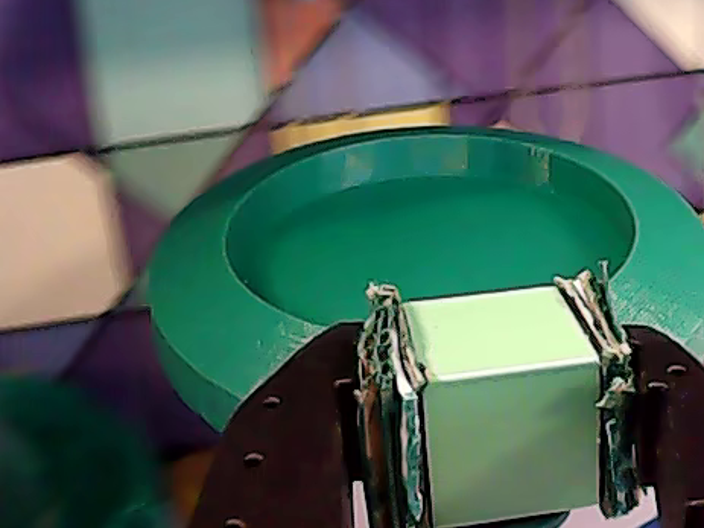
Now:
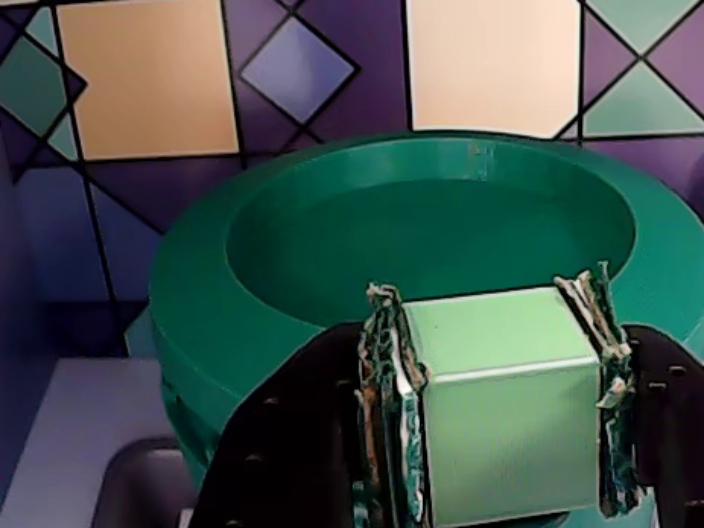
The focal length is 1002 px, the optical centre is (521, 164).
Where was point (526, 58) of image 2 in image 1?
[57, 237]
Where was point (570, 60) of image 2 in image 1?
[105, 233]
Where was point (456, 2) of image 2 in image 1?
out of view
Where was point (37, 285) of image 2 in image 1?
out of view
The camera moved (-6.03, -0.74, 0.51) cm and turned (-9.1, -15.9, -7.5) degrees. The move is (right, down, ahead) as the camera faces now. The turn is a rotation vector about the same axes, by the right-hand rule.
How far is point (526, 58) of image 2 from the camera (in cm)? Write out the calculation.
In image 1: (57, 237)
Lens distortion: too large to triangulate
Depth by eye ~ 34.5 cm
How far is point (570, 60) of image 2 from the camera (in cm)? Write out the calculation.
In image 1: (105, 233)
Lens distortion: too large to triangulate
Depth by eye ~ 34.6 cm
